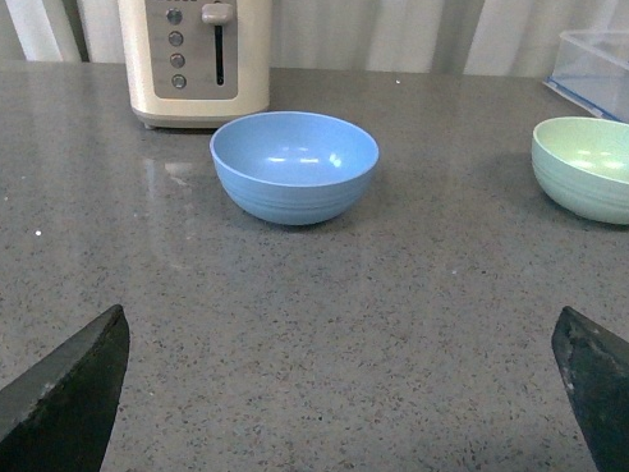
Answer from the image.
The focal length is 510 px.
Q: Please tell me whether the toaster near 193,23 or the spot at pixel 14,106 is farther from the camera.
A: The spot at pixel 14,106, I'd say.
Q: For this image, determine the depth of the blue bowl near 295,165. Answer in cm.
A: Around 47.5 centimeters.
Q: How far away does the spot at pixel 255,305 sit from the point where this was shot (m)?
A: Around 0.334 meters.
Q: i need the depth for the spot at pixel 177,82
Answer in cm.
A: Roughly 50.0 centimeters from the viewpoint.
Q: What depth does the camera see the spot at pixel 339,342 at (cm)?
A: I'd say 31.3 centimeters.
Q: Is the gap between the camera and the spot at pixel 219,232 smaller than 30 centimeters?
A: nope
